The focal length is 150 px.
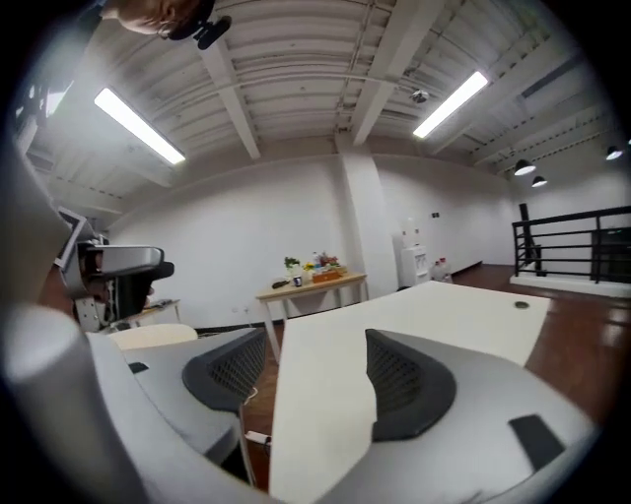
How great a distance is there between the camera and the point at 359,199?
212.3cm

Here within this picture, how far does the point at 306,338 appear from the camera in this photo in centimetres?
45.2

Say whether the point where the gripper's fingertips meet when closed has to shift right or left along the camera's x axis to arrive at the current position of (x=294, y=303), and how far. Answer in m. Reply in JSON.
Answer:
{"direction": "left", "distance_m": 0.357}

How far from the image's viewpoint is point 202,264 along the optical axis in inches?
81.52

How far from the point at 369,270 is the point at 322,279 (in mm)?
1033

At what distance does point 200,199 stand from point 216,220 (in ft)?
1.72

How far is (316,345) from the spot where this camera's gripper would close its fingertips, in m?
0.37

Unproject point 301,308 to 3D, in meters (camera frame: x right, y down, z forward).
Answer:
(-0.259, 0.842, 2.272)

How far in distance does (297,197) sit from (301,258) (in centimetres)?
96.2

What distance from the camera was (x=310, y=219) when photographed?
227.3 centimetres

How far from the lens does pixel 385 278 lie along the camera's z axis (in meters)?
2.17

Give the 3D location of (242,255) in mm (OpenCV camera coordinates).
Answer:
(-1163, 1, 2153)

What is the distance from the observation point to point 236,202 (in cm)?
211.9

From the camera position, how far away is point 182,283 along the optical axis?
6.638 feet

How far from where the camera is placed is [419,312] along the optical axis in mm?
456

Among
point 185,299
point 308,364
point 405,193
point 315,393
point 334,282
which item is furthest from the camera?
point 405,193

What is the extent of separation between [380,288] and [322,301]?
35.97 inches

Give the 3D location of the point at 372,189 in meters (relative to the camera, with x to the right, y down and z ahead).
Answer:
(0.854, -1.036, 2.151)

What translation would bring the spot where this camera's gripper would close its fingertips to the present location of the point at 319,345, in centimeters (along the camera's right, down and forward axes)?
(1.4, 21.4, 29.9)

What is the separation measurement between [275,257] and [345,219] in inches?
49.76

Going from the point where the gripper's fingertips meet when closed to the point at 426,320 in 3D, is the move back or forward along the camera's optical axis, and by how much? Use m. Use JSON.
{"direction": "forward", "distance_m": 0.291}

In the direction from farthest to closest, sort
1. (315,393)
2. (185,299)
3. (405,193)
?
(405,193) → (185,299) → (315,393)

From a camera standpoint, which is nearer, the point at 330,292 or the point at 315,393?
the point at 315,393

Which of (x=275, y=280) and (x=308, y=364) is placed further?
(x=275, y=280)

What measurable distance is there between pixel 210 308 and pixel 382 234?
3.02 m

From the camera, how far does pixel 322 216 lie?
90.56 inches

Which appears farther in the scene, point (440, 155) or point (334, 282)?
point (440, 155)
